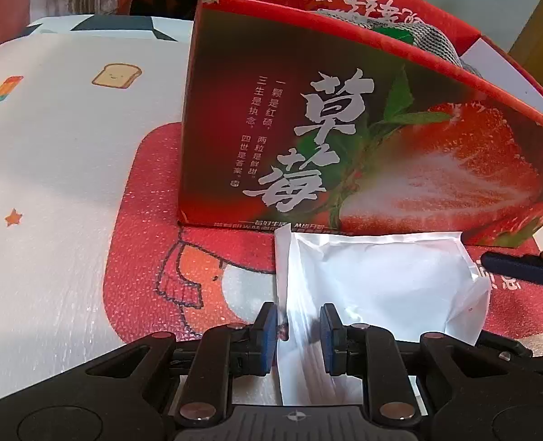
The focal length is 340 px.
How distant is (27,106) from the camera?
0.218 metres

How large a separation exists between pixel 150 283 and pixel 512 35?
86.0cm

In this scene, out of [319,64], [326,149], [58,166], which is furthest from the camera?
[58,166]

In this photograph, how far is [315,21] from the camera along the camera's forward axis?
102mm

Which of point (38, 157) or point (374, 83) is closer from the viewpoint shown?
point (374, 83)

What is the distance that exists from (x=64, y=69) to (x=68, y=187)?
0.161 metres

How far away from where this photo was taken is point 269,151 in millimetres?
148

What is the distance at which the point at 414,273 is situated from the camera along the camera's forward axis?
181mm

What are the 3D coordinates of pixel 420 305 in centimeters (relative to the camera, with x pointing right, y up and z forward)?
(8.3, -4.7, 17.2)

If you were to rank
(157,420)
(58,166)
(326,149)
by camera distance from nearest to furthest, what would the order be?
(157,420) → (326,149) → (58,166)

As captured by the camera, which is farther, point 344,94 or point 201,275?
point 201,275

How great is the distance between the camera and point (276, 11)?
0.321 ft

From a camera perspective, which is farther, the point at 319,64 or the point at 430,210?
the point at 430,210

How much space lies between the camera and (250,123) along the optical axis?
0.446ft

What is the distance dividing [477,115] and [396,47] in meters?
0.059

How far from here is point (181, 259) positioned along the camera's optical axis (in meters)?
0.175

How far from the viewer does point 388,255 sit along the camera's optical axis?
18.7 centimetres

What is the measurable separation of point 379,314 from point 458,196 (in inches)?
3.48

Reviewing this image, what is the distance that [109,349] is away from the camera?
0.136m

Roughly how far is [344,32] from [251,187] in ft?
0.286

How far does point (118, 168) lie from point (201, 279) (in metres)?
0.095

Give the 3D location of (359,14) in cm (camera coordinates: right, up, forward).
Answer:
(8.3, 20.6, 28.4)

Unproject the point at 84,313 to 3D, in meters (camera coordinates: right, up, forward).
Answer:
(-0.092, -0.044, 0.143)
